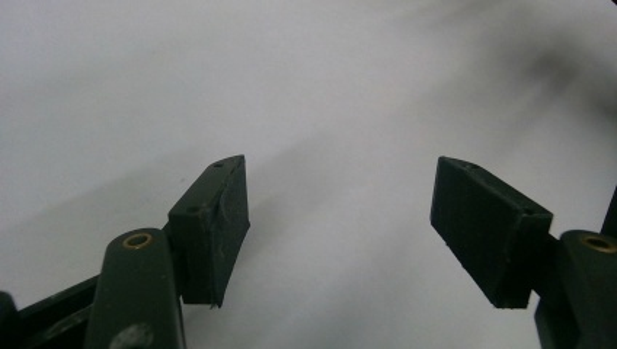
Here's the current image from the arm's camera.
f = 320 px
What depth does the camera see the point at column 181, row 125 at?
Maybe 13.9 cm.
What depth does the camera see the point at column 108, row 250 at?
Maybe 6.3 cm.
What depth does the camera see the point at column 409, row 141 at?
Maybe 18.4 cm.
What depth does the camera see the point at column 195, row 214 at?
Maybe 6.6 cm.
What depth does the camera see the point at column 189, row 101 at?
Maybe 14.5 cm.
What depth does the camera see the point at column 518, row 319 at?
Maybe 16.2 cm.
